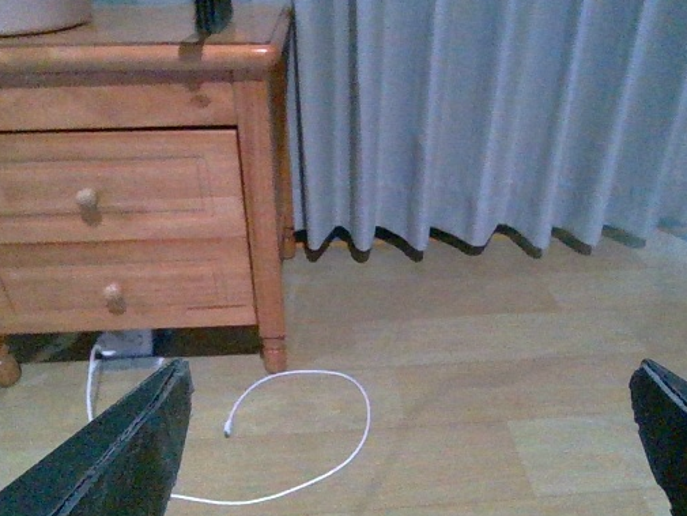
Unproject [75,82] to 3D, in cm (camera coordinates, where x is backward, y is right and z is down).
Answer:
(-62.4, -30.5, -20.0)

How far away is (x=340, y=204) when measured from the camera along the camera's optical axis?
1.00 metres

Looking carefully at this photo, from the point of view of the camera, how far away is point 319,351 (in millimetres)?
963

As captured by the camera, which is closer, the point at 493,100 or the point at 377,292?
the point at 493,100

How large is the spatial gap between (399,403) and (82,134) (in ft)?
1.93

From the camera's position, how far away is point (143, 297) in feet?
2.53

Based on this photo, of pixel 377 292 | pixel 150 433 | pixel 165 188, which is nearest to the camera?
pixel 150 433

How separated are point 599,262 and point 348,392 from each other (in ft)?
2.15

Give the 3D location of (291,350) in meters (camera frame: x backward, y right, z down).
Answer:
(-0.960, -0.090, 0.163)

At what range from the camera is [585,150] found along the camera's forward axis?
37.82 inches

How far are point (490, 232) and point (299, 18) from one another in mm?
494

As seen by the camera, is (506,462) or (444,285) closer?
(506,462)

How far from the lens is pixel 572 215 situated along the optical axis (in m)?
1.01

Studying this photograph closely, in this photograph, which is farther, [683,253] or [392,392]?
[683,253]

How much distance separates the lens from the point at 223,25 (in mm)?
731

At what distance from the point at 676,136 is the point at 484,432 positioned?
1.946 ft

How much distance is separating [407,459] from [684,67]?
757 mm

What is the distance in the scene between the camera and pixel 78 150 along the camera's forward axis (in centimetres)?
66.4

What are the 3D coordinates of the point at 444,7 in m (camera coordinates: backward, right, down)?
(-0.852, 0.160, -0.398)

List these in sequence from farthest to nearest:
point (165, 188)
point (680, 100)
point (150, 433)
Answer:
point (680, 100) → point (165, 188) → point (150, 433)

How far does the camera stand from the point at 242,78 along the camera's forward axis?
24.76 inches

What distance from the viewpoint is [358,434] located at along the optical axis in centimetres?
79.5

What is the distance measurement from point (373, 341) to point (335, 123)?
1.292 feet
